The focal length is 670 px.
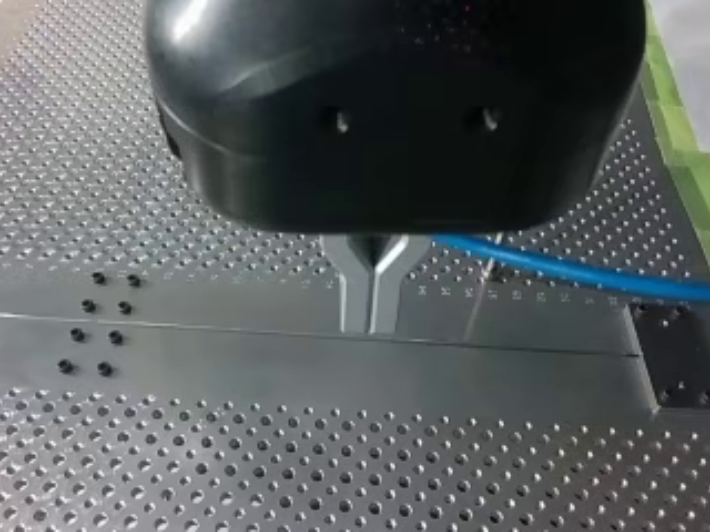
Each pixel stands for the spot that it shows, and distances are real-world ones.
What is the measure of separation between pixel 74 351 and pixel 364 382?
22.8 cm

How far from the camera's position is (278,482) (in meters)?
0.456

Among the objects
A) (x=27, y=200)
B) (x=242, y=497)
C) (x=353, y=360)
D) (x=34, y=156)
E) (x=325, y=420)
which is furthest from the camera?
(x=34, y=156)

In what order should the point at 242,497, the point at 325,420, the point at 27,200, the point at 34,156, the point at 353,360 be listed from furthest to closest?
the point at 34,156
the point at 27,200
the point at 353,360
the point at 325,420
the point at 242,497

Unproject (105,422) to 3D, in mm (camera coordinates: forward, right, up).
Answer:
(477, -181, -113)

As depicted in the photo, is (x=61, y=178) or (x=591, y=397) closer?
(x=591, y=397)

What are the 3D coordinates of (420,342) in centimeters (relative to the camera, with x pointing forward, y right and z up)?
(54.4, 5.3, -6.2)

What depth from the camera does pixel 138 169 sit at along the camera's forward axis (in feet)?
2.179

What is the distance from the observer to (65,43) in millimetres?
807

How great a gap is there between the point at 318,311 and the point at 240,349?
7.3 cm

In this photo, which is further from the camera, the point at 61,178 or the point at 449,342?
the point at 61,178

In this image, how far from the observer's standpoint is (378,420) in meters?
0.493

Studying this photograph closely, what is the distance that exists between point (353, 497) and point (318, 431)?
0.055 meters

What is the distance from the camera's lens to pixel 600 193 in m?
0.675

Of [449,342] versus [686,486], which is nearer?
[686,486]

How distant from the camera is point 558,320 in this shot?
56.7cm

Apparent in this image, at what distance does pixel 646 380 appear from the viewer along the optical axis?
529 mm

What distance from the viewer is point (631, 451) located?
49.0cm

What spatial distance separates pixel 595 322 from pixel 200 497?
1.127 feet

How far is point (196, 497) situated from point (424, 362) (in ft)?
0.653

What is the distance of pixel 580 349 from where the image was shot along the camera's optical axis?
548 millimetres

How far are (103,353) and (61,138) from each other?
11.28 inches

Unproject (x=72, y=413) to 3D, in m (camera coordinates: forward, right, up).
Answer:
(0.480, -0.206, -0.108)
